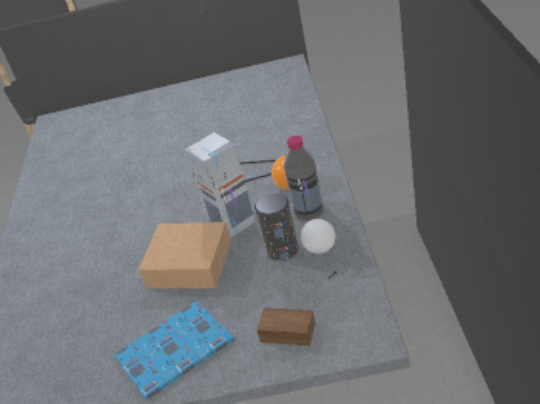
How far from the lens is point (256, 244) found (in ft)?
4.638

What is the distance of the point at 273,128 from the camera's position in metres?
1.740

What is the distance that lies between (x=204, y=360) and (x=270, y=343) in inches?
4.65

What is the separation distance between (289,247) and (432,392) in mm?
872

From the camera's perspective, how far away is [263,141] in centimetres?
170.6

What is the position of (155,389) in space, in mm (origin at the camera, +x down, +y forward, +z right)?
(313, 1161, -192)

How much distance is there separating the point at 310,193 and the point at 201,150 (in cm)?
23.5

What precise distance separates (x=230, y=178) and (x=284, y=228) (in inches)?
6.20

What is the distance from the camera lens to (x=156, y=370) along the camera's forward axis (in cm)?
119.1

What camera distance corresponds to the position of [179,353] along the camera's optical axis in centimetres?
121.1

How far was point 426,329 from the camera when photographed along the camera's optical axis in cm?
214.2

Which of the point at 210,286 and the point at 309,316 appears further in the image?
the point at 210,286

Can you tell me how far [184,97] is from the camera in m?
1.955

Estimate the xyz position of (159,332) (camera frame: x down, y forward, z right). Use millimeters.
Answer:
(236, 1260, -200)

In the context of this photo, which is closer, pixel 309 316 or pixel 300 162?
pixel 309 316

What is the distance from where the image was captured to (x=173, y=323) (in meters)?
1.272
